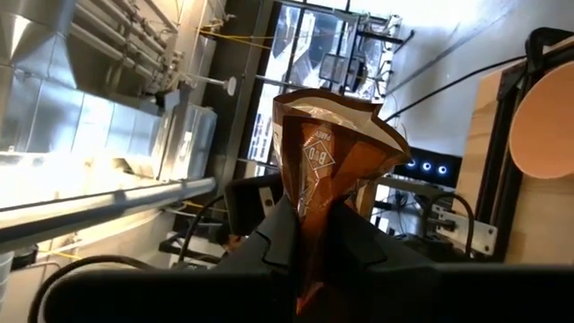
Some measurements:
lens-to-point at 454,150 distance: 2.35 metres
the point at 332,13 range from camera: 4.60 metres
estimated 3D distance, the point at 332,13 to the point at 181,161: 3.24 metres
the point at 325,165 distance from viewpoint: 0.09 metres
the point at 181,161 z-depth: 4.06 metres
